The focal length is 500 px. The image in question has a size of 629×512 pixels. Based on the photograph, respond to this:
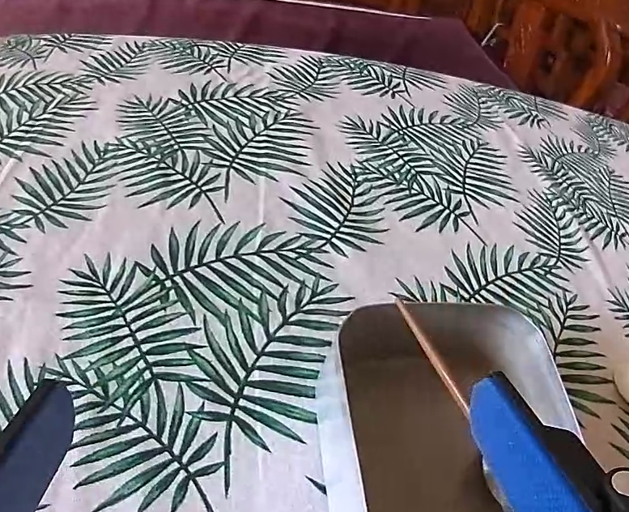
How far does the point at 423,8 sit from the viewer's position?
3.738 ft

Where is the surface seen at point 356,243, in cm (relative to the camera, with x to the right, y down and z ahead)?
(3.0, -0.9, 35.4)

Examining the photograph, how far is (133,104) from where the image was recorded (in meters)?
0.425

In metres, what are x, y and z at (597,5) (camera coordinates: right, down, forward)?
(0.848, -0.720, 1.158)

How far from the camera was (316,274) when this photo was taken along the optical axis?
327 mm

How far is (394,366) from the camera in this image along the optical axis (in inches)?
11.14

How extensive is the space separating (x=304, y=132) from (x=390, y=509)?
32.6cm

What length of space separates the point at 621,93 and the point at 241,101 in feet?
2.615

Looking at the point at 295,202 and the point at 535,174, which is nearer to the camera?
the point at 295,202

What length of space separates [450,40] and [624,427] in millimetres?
981

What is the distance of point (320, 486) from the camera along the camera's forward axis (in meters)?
0.229

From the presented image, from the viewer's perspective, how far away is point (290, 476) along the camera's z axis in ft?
0.752

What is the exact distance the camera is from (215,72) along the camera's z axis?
0.496m

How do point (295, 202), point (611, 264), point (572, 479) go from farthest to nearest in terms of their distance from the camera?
1. point (611, 264)
2. point (295, 202)
3. point (572, 479)

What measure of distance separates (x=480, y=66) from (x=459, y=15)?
0.273 meters

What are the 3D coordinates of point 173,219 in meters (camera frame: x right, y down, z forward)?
(-0.097, -0.025, 0.334)

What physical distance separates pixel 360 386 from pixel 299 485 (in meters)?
0.068

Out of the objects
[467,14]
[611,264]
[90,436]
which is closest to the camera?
[90,436]

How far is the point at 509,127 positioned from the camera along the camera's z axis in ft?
1.815

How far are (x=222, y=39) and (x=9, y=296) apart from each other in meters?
0.695

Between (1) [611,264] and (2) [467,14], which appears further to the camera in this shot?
(2) [467,14]

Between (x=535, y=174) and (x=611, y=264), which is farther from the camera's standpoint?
(x=535, y=174)

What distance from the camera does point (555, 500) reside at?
0.253 ft
